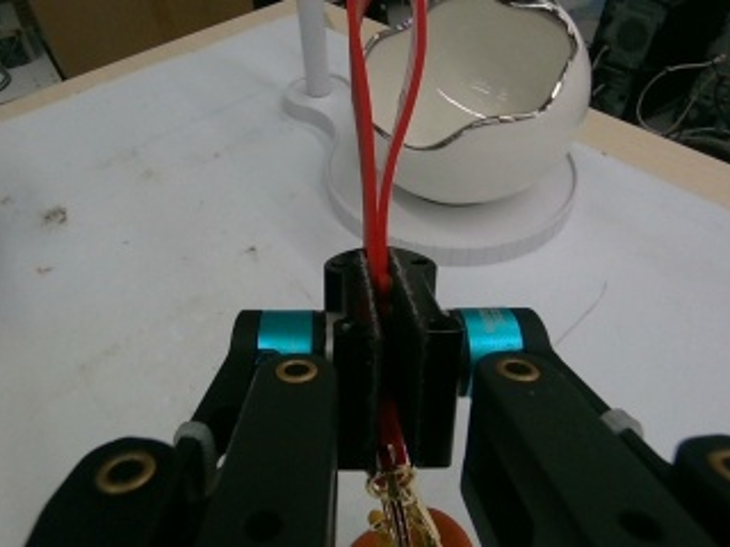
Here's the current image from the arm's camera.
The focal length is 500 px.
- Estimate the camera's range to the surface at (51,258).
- 312mm
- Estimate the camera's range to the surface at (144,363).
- 256mm
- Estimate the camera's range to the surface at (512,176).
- 271mm
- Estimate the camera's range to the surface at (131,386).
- 247mm
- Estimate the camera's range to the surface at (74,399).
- 242mm
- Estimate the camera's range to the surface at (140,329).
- 271mm
